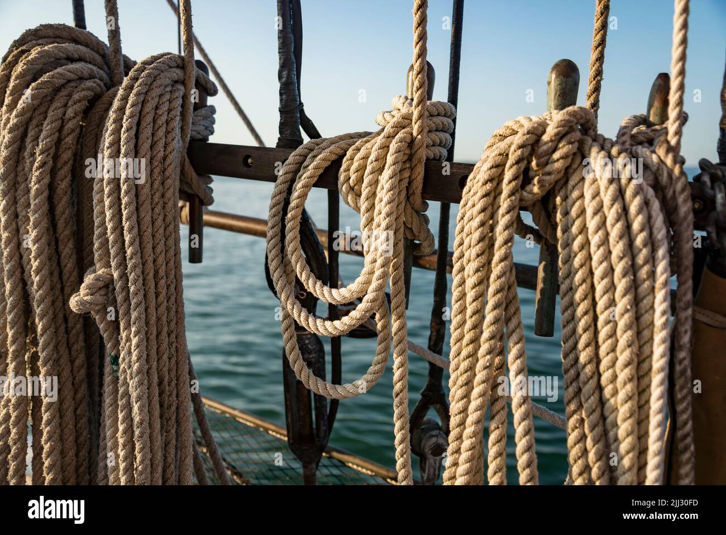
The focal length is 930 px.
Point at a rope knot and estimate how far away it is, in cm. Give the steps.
Pixel: (93, 292)
Edge pixels: (79, 313), (109, 268)
Size in the image = √((109 - 79)² + (313 - 268)²) = 54 px
Physical size ≈ 8.2 cm
Depth = focal length × physical size / size in the image = 930 × 8.2 / 54 = 141.2 cm
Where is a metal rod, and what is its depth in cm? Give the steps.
Pixel: (547, 251)
Edge pixels: (543, 334), (565, 60)
Size in the image = √((565 - 543)² + (334 - 60)²) = 275 px
Physical size ≈ 38.0 cm
Depth = focal length × physical size / size in the image = 930 × 38.0 / 275 = 128.5 cm
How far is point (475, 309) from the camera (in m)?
1.194
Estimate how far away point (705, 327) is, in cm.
119.2
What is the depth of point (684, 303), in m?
1.158
